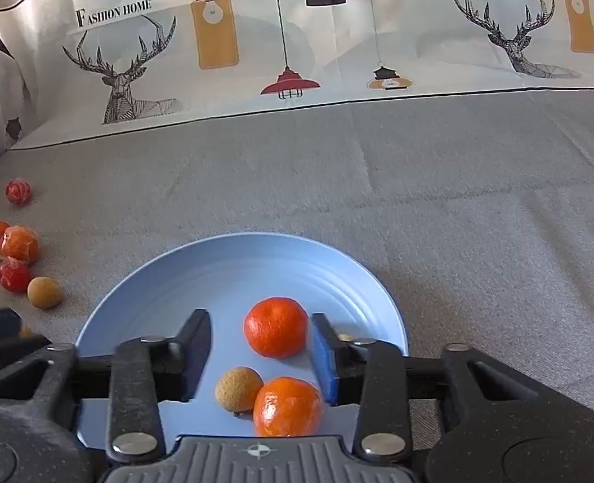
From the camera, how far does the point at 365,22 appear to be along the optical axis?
1.791 feet

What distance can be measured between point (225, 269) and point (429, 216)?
0.170 m

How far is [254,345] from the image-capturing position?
241 mm

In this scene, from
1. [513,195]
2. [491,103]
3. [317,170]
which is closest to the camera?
[513,195]

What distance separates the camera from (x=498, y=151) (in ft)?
1.295

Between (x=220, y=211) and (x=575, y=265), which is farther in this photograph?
(x=220, y=211)

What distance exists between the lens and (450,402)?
0.255ft

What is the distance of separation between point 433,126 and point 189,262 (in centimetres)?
30.7

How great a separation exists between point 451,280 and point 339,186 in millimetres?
141

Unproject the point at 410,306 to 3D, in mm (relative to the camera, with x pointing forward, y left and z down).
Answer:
(272, -75, 43)

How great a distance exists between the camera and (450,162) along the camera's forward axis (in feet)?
1.272

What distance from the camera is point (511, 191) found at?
1.137ft

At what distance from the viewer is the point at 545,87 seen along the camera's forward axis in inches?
19.48

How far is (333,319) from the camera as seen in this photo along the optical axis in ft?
0.859

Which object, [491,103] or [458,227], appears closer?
[458,227]

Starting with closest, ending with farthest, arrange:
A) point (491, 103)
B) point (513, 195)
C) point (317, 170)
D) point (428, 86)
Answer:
point (513, 195), point (317, 170), point (491, 103), point (428, 86)

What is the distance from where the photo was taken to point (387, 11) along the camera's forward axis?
0.539m

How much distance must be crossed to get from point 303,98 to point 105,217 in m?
0.291

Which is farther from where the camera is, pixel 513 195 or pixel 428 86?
pixel 428 86

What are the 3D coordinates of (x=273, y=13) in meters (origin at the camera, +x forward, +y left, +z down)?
(0.542, 0.028, -0.325)

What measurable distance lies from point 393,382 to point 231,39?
0.587m

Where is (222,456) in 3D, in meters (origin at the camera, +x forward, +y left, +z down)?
(0.055, 0.010, 0.031)

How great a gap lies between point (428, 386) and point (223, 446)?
0.170 feet
